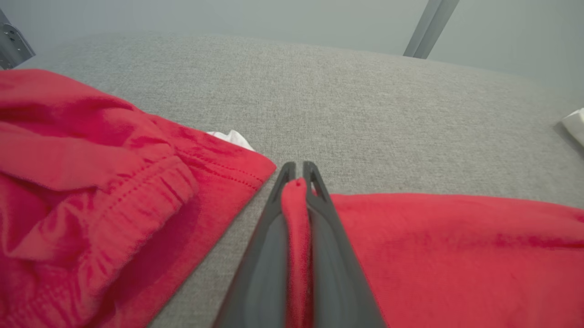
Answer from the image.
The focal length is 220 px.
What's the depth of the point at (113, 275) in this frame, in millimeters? It's roughly 65 millimeters from the lens.
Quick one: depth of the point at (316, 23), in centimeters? About 49.9 centimeters from the camera.
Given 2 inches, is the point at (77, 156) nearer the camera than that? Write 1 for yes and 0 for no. 0
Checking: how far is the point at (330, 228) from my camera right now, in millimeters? 72 millimeters.
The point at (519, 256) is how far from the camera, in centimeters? 10.5 centimeters or so.
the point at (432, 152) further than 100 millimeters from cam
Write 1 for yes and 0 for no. 1
